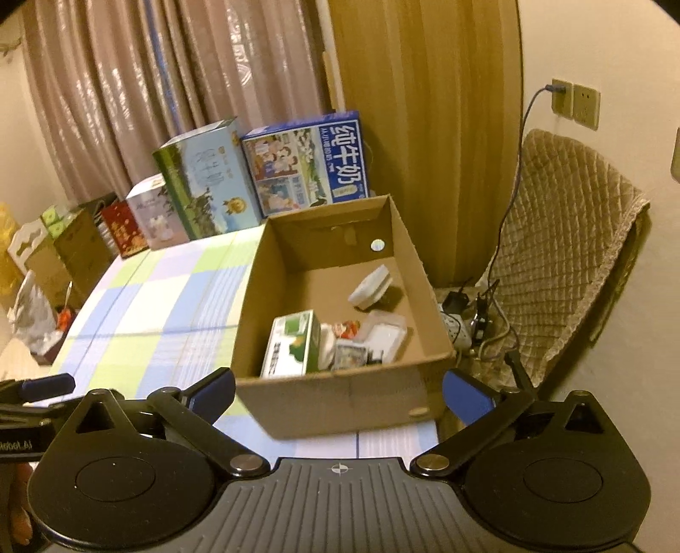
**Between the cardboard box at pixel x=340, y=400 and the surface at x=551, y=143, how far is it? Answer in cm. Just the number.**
70.2

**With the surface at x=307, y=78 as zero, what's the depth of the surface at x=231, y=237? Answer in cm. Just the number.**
-50.6

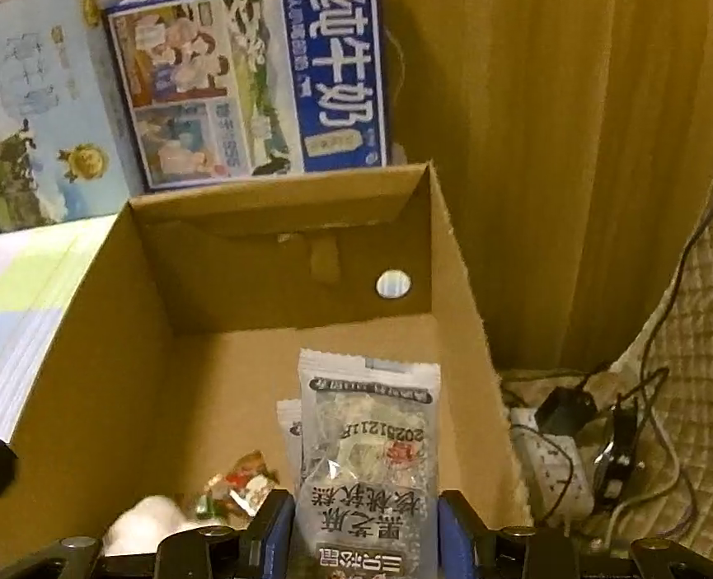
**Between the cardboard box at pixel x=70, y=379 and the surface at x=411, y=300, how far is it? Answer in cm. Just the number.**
25.5

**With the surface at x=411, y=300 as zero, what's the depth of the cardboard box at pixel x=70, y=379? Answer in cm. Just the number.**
-16.3

